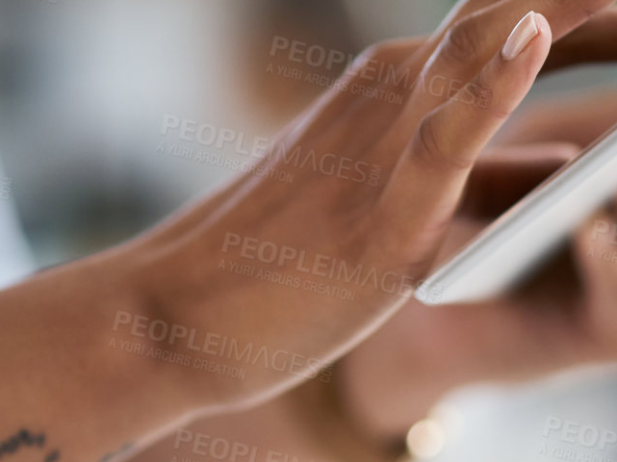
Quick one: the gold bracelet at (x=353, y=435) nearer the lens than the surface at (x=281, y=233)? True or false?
false
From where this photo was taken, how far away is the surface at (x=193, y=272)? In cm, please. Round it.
36 cm
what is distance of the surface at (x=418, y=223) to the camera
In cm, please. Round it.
34 cm
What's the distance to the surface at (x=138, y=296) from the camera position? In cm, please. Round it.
36 cm
